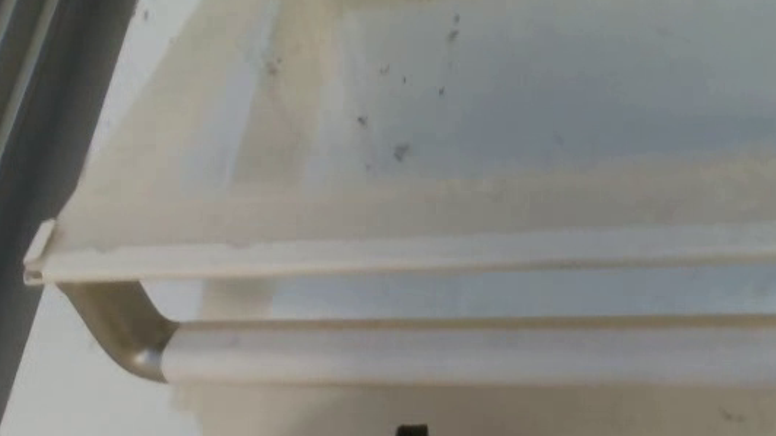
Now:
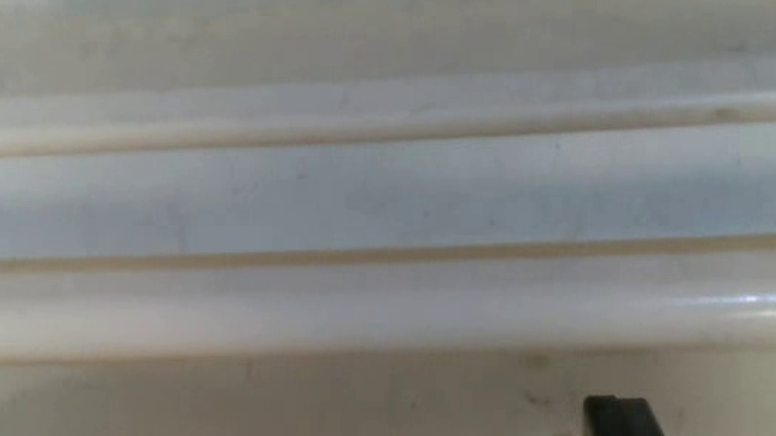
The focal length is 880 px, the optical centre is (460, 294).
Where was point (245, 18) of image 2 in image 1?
[498, 110]
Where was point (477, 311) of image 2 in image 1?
[685, 363]
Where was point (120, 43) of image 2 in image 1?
[405, 132]
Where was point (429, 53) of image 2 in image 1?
[644, 134]
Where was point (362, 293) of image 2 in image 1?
[605, 349]
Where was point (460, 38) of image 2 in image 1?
[669, 121]
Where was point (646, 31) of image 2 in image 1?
out of view
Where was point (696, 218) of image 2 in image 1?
out of view
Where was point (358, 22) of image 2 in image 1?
[586, 110]
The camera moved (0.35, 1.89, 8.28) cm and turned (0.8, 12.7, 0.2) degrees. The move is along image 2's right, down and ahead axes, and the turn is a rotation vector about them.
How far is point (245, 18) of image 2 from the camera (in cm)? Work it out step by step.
In image 1: (498, 110)
Lens distortion: small
Corrected for the turn = (498, 110) rotated by (-0.8, -12.7, -0.2) degrees = (301, 120)
Parallax in y = 120 - 18 = 102 px
Pixels from centre = 120 - 294 = -174 px
Depth = (focal length · move down - pixels from centre · move ahead) / parallax = (880 · 1.89 - (-174) · 8.28) / 102 = (1663.2 - (-1440.72)) / 102 = 3103.92 / 102 = 30.4 cm
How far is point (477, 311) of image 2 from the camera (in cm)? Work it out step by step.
In image 1: (685, 363)
Lens distortion: small
Corrected for the turn = (685, 363) rotated by (-0.8, -12.7, -0.2) degrees = (486, 373)
Parallax in y = 373 - 311 = 62 px
Pixels from centre = 373 - 294 = 79 px
Depth = (focal length · move down - pixels from centre · move ahead) / parallax = (880 · 1.89 - 79 · 8.28) / 62 = (1663.2 - 654.12) / 62 = 1009.08 / 62 = 16.3 cm
